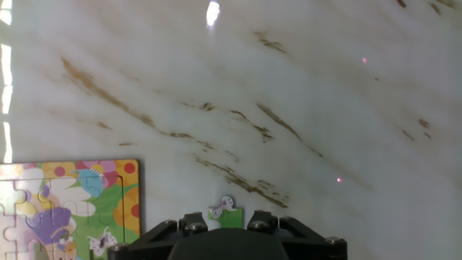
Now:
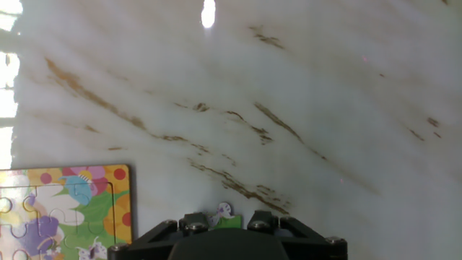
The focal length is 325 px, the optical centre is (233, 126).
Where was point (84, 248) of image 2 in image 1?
[95, 238]
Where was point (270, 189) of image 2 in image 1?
[270, 184]
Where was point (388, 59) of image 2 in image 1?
[382, 64]
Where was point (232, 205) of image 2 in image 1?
[234, 198]
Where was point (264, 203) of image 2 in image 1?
[264, 197]
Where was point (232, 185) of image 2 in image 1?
[234, 180]
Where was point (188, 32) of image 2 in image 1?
[195, 35]
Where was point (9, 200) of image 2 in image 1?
[25, 192]
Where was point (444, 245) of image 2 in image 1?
[433, 239]
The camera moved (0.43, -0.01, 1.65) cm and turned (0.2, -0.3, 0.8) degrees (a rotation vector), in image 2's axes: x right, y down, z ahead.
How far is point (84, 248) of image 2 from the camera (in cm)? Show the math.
Match in image 1: (95, 238)
Lens distortion: small
With the camera's turn undone = (95, 238) rotated by (-0.2, 0.3, -0.8) degrees = (98, 241)
Shift in x = 98 - 84 = 14 px
Pixels from centre = 98 - 233 = -135 px
Depth = (focal length * move right - pixels from centre * move ahead) / shift = (325 * 0.43 - (-135) * 1.65) / 14 = (139.75 - (-222.75)) / 14 = 362.5 / 14 = 25.9 cm
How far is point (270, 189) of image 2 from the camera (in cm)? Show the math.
Match in image 1: (270, 184)
Lens distortion: small
With the camera's turn undone = (270, 184) rotated by (-0.2, 0.3, -0.8) degrees = (273, 185)
Shift in y = 185 - 189 = -4 px, too small to triangulate
Estimated depth ~ 26.1 cm
